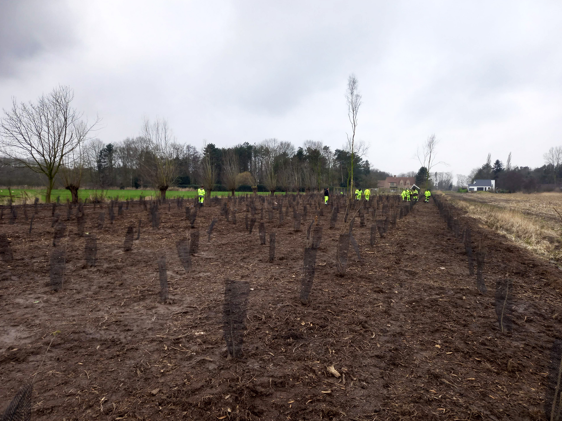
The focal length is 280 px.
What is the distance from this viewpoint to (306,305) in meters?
3.36

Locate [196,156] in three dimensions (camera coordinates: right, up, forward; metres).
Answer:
(-15.49, 9.77, 51.05)

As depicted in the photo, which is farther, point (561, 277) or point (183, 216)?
point (183, 216)

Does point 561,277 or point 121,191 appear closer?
point 561,277

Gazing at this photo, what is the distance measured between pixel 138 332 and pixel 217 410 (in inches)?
54.8

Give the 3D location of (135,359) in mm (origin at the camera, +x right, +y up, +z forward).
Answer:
(-1201, -1233, 2321)

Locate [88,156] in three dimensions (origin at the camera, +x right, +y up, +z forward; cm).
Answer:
(-1048, 295, 1525)

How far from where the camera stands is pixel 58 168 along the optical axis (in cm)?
1449

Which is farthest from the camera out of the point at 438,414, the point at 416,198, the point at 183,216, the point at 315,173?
the point at 315,173

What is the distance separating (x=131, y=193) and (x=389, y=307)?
112 ft

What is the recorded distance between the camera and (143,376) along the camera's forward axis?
2.10 meters

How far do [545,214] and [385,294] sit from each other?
18426 mm

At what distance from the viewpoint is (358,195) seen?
2091cm

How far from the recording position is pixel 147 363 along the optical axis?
7.43 feet

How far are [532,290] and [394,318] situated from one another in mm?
2571

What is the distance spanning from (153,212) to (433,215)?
12.7 metres

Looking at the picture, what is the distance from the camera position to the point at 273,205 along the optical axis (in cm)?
1600

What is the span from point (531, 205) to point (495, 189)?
4647 centimetres

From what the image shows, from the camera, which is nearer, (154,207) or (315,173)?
(154,207)

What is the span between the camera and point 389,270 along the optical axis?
486 cm

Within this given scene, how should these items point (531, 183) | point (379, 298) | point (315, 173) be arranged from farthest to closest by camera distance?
point (531, 183) → point (315, 173) → point (379, 298)

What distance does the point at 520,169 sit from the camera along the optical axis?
7388 cm

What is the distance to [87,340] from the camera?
2576mm
